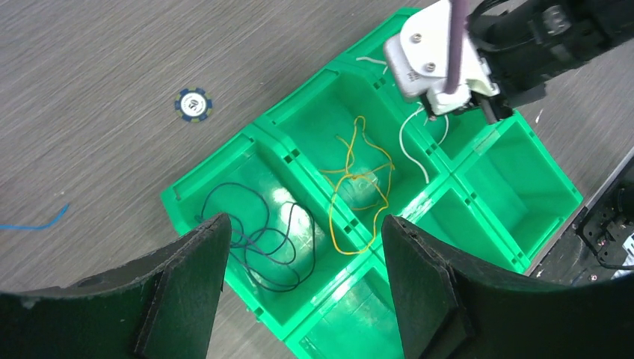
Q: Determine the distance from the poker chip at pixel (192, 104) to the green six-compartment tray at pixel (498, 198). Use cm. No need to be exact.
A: About 42 centimetres
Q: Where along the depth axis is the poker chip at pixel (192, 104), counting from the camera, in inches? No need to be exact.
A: About 14 inches
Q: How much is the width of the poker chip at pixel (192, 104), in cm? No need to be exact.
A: About 4 centimetres
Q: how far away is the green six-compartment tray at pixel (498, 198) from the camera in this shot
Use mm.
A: About 449 millimetres
